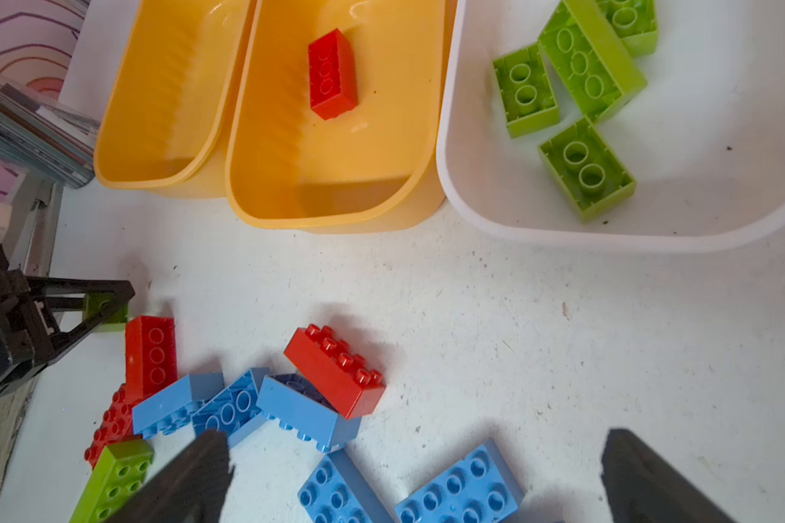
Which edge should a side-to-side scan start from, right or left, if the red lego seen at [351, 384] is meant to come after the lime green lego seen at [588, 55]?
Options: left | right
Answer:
right
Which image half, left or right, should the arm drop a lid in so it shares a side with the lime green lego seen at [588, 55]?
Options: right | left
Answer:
right
